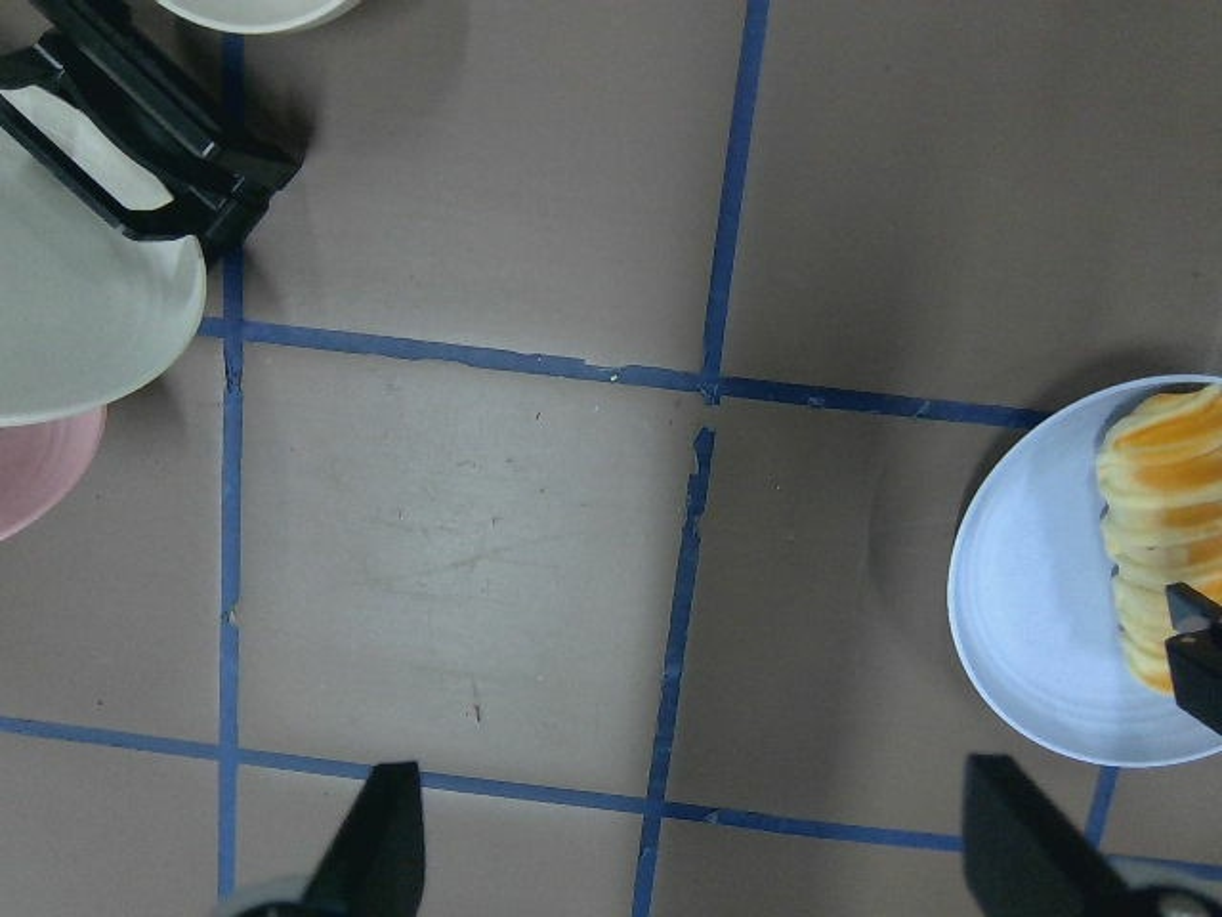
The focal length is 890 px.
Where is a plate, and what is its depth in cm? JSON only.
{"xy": [1028, 591], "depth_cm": 46.2}
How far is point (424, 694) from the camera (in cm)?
49.6
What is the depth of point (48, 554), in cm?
48.2
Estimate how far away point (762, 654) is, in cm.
48.3
